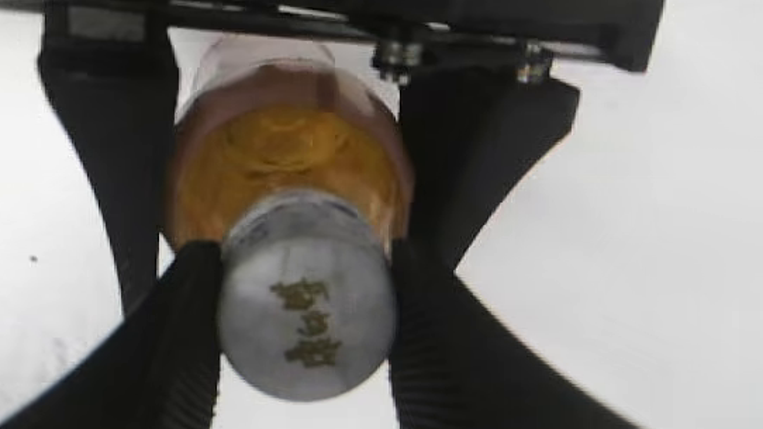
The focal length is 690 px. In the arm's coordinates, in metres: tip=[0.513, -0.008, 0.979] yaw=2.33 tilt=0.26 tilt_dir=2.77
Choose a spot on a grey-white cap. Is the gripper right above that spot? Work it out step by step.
Grey-white cap: at (310, 314)
Spot straight below the gripper: (309, 299)
Offset right in the image ≈ -0.002 m
Offset up in the image ≈ 0.005 m (measured in the arm's xy plane; from this camera angle, the point appears below the landing spot)
Image right, in the arm's axes = (cos(yaw), sin(yaw)) = (cos(2.33), sin(2.33)) = (-0.688, 0.725)
Image up, in the arm's axes = (-sin(yaw), cos(yaw)) = (-0.725, -0.688)
Move = offset right × image right + offset up × image up = -0.002 × (-0.688, 0.725) + 0.005 × (-0.725, -0.688) = (-0.002, -0.005) m
Goal = tip + move = (0.513, -0.008) + (-0.002, -0.005) = (0.511, -0.013) m
Distance to move = √((-0.002)² + (-0.005)²) = 0.005 m
Lined up (within 0.02 m)? 0.005 < 0.02, so yes
